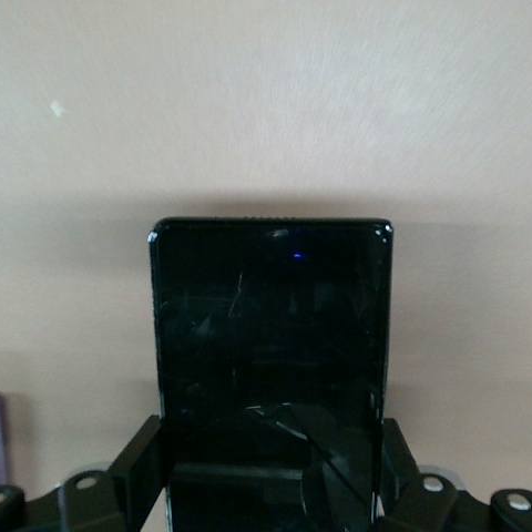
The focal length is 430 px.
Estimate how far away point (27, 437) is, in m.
0.20
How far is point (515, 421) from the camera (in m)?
0.19
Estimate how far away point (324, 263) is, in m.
0.12
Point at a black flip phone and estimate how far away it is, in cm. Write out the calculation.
Position in the image: (272, 307)
Opposite edges: (159, 375), (385, 375)
Span in the image = 385 - 159 = 226 px
Real span ~ 7.1 cm
Depth = focal length * real span / span in the image = 430 * 7.1 / 226 = 13.5 cm
